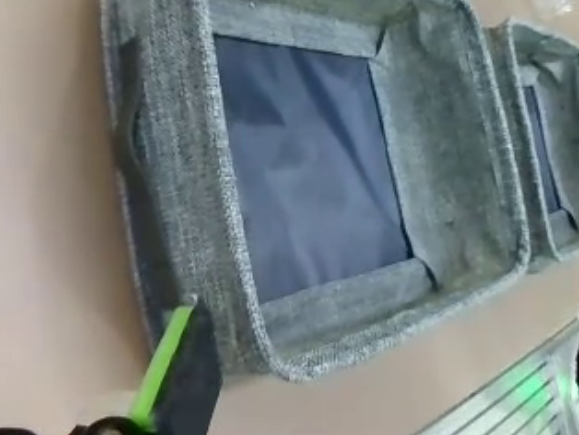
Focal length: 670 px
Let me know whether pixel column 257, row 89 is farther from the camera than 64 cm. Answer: no
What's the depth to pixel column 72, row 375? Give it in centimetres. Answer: about 29.7 cm
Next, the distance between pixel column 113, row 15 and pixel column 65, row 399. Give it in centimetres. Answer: about 18.8 cm
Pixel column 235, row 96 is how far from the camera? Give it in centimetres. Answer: about 39.6 cm
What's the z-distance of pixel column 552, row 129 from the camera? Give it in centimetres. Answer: about 75.7 cm
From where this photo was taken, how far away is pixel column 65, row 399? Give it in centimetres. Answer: about 29.2 cm
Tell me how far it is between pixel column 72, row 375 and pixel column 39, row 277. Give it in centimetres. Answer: about 4.8 cm
